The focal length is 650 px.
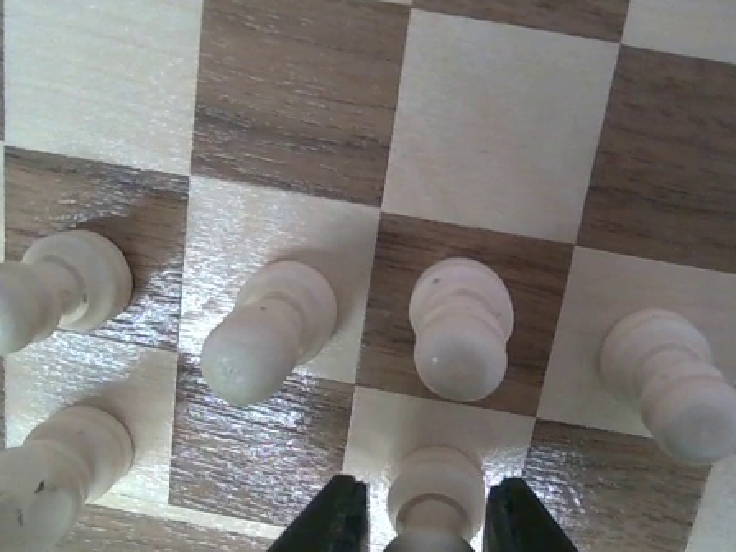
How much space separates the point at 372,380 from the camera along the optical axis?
10.7cm

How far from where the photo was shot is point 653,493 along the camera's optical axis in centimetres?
10.4

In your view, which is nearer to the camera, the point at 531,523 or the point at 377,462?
the point at 531,523

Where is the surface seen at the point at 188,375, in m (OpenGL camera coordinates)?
(-0.030, -0.017, -0.112)

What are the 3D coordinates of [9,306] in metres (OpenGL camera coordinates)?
(-0.046, -0.004, -0.086)

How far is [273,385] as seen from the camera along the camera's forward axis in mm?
83

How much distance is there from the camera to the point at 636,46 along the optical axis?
89 millimetres

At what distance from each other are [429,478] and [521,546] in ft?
0.11

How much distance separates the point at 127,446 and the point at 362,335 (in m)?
0.05

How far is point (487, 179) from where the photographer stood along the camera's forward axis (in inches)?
3.82

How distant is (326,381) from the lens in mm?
109

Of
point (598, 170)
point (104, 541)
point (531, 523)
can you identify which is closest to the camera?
point (531, 523)

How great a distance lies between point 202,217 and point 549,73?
0.06 metres

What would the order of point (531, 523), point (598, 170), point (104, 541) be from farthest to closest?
point (104, 541)
point (598, 170)
point (531, 523)

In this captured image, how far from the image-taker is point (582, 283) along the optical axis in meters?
0.10

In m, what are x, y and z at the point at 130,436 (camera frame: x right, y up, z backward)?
(-0.042, -0.028, -0.117)

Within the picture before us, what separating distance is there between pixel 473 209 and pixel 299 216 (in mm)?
27

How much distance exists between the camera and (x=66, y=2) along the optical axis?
3.95 inches

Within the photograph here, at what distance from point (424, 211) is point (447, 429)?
37 mm

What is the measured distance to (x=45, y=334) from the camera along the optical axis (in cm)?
9.1

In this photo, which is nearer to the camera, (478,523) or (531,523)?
(531,523)

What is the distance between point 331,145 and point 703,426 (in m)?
0.07
